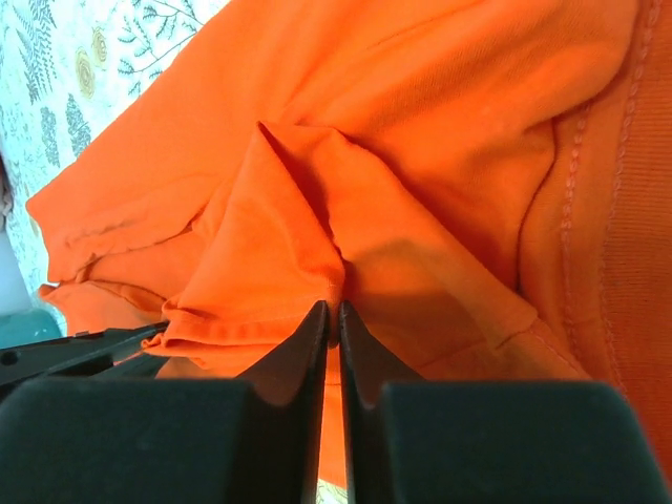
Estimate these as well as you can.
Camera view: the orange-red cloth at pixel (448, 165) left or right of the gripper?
right
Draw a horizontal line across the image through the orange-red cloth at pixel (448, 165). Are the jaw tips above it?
no
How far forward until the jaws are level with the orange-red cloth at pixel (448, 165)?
0.7 centimeters
